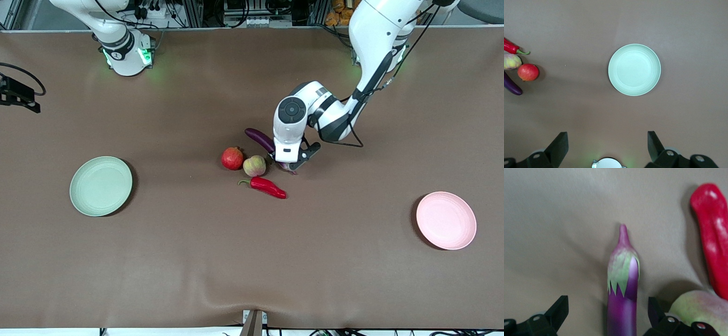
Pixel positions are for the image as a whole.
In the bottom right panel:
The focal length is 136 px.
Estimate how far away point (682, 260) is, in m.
0.168
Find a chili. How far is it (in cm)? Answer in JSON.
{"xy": [712, 249], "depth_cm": 14.6}
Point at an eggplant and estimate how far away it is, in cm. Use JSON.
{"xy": [623, 300], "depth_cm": 14.5}
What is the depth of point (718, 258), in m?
0.145
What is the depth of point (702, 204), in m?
0.140
